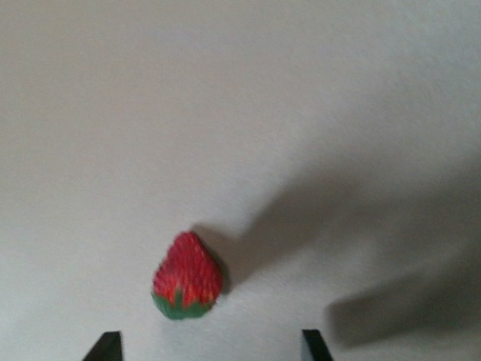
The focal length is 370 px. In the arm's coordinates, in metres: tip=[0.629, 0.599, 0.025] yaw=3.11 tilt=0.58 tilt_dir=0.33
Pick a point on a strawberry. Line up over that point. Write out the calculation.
Strawberry: at (189, 280)
Going straight down, the gripper lands at: (235, 319)
Error right in the image ≈ -0.013 m
Error up in the image ≈ 0.027 m
Image right, in the arm's axes = (cos(yaw), sin(yaw)) = (cos(3.11), sin(3.11)) = (-1.000, 0.032)
Image up, in the arm's axes = (-sin(yaw), cos(yaw)) = (-0.032, -1.000)
Move = error right * image right + error up * image up = -0.013 * (-1.000, 0.032) + 0.027 * (-0.032, -1.000) = (0.012, -0.027) m
Target = tip + move = (0.629, 0.599) + (0.012, -0.027) = (0.641, 0.572) m
Length of the move = sqrt(0.012^2 + (-0.027)^2) = 0.030 m
Lined up before moving (within 0.02 m)? 0.030 >= 0.02, so no
